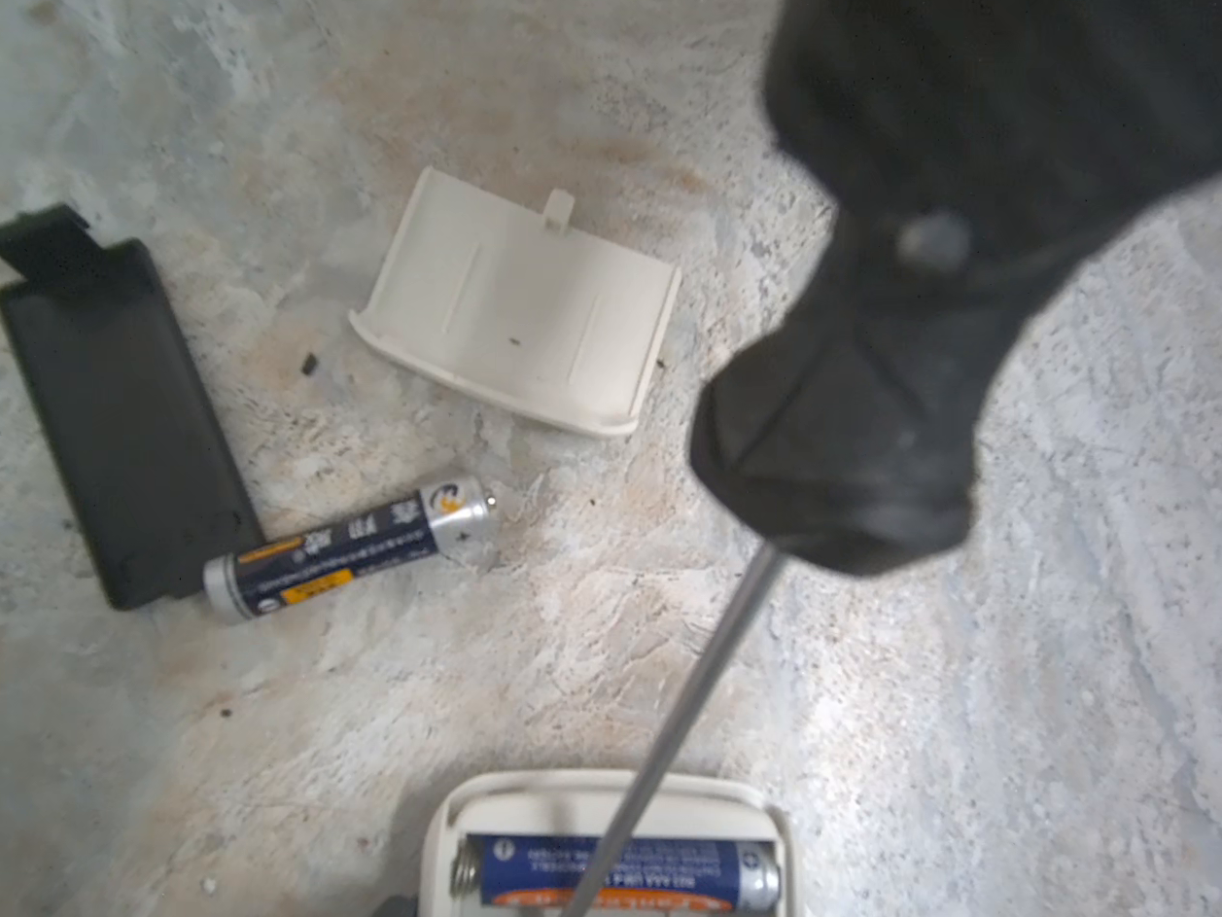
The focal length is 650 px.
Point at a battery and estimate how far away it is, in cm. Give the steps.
Position in the image: (442, 517)
Endpoints: (211, 603), (495, 503)
Size in the image = sqrt((495 - 211)^2 + (603 - 503)^2) = 301 px
True size ≈ 4.5 cm
Depth = focal length * true size / size in the image = 650 * 4.5 / 301 = 9.7 cm
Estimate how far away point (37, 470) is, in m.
0.104
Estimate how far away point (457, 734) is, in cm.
10.4
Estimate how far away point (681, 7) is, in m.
0.130
